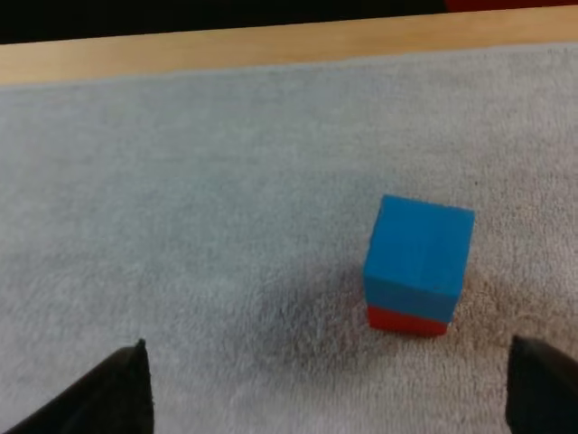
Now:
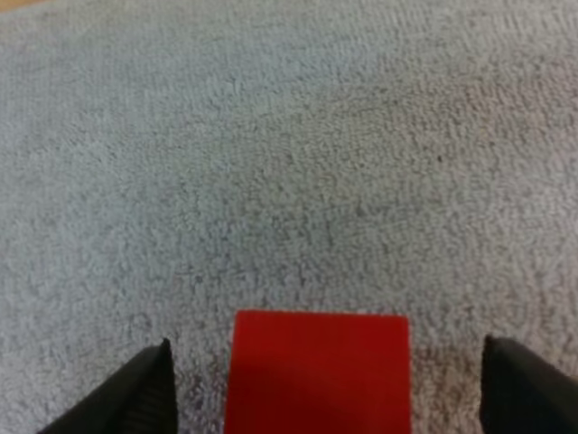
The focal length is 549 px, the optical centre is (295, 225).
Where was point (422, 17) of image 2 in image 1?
[481, 108]
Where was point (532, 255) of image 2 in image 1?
[514, 238]
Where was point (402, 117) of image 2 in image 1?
[459, 159]
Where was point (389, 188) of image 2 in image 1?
[445, 193]
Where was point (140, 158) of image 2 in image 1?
[314, 158]
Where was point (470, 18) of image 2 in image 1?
[508, 113]
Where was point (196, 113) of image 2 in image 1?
[347, 139]
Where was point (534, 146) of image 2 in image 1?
[527, 184]
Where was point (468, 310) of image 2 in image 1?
[475, 258]
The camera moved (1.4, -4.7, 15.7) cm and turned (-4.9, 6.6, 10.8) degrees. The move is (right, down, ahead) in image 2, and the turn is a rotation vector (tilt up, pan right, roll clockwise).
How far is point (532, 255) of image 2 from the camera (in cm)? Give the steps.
Same point in image 1: (514, 238)
Lens distortion: small
Without the rotation = (514, 238) rotated by (4.9, -6.6, -10.8) degrees = (439, 157)
Disparity in y = 157 − 255 = -98 px
Pixels from centre = 157 − 225 = -68 px
Depth = (focal length × move down − pixels from centre × move ahead) / disparity = (549 × (-4.7) − (-68) × 15.7) / (-98) = (-2580.3 − (-1067.6)) / (-98) = -1512.7 / (-98) = 15.4 cm
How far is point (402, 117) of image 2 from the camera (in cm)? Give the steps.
Same point in image 1: (459, 159)
Lens distortion: small
Without the rotation = (459, 159) rotated by (4.9, -6.6, -10.8) degrees = (375, 90)
Disparity in x = 375 − 402 = -27 px
Pixels from centre = 375 − 295 = 80 px
Depth = (focal length × move right − pixels from centre × move ahead) / disparity = (549 × 1.4 − 80 × 15.7) / (-27) = (768.6 − 1256) / (-27) = -487.4 / (-27) = 18.1 cm
